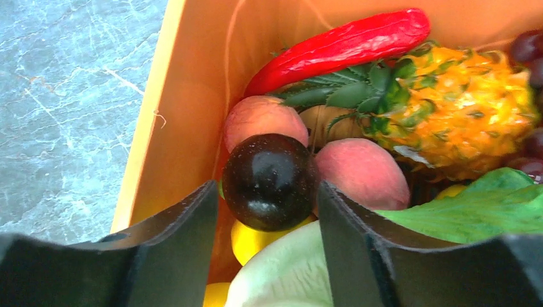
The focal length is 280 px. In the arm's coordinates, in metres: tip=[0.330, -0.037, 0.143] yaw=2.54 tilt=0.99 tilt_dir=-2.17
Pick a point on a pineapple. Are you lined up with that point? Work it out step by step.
Pineapple: at (444, 108)
Going straight down, the gripper lands at: (267, 185)
Gap right in the picture ≈ 0.110 m
Gap up in the picture ≈ 0.046 m
Picture right, in the arm's axes = (cos(yaw), sin(yaw)) = (cos(2.54), sin(2.54)) = (-0.824, 0.566)
Picture up, in the arm's axes = (-sin(yaw), cos(yaw)) = (-0.566, -0.824)
Move = gap right × picture right + gap up × picture up = 0.110 × (-0.824, 0.566) + 0.046 × (-0.566, -0.824) = (-0.117, 0.024) m
Goal = tip + move = (0.330, -0.037) + (-0.117, 0.024) = (0.213, -0.013) m
Length of the move = √((-0.117)² + 0.024²) = 0.119 m
Lined up (within 0.02 m)? 0.119 ≥ 0.02, so no
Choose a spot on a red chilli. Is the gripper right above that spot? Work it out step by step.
Red chilli: at (376, 38)
Going straight down, the gripper lands at: (267, 185)
Gap right in the picture ≈ 0.072 m
Gap up in the picture ≈ 0.095 m
Picture right, in the arm's axes = (cos(yaw), sin(yaw)) = (cos(2.54), sin(2.54)) = (-0.824, 0.566)
Picture up, in the arm's axes = (-sin(yaw), cos(yaw)) = (-0.566, -0.824)
Move = gap right × picture right + gap up × picture up = 0.072 × (-0.824, 0.566) + 0.095 × (-0.566, -0.824) = (-0.113, -0.038) m
Goal = tip + move = (0.330, -0.037) + (-0.113, -0.038) = (0.217, -0.075) m
Length of the move = √((-0.113)² + (-0.038)²) = 0.119 m
Lined up (within 0.02 m)? 0.119 ≥ 0.02, so no
